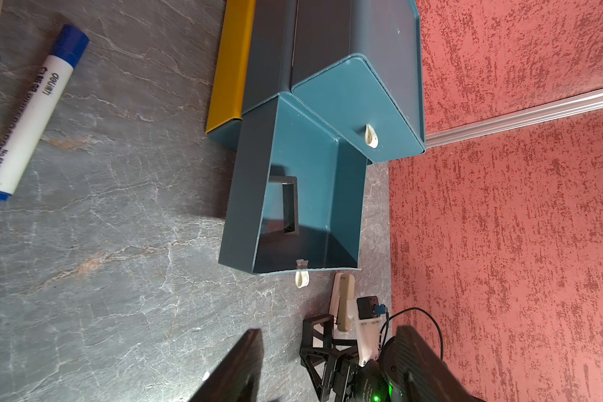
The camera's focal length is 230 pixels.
Q1. I'm aiming for the marker pen: left or right from here?
A1. left

Q2. Along the approach axis only, how far from the fingertips to the marker pen? Answer in cm.
A2. 17.5 centimeters

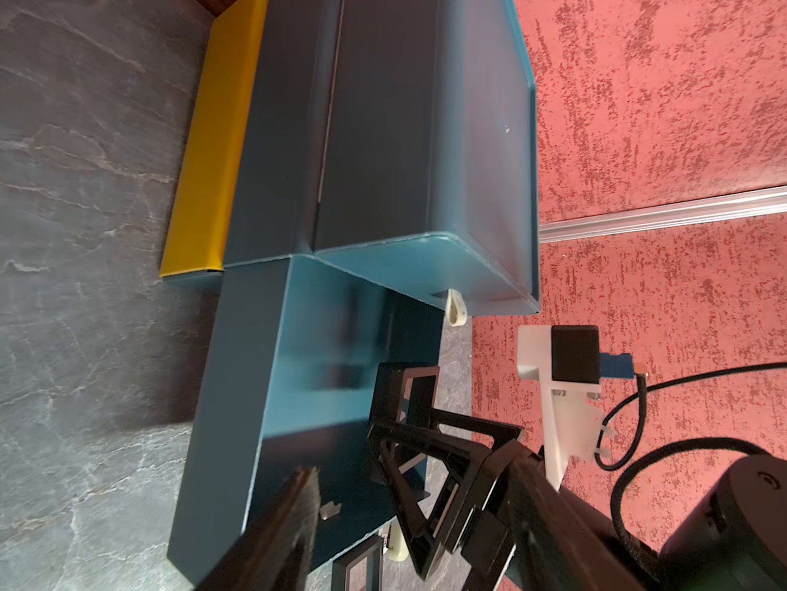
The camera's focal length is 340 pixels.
Q3. I'm aiming for the yellow strip: left or right from here?
A3. left

Q4. Along the approach axis only, how far from the fingertips to the yellow strip? Answer in cm.
A4. 14.1 centimeters

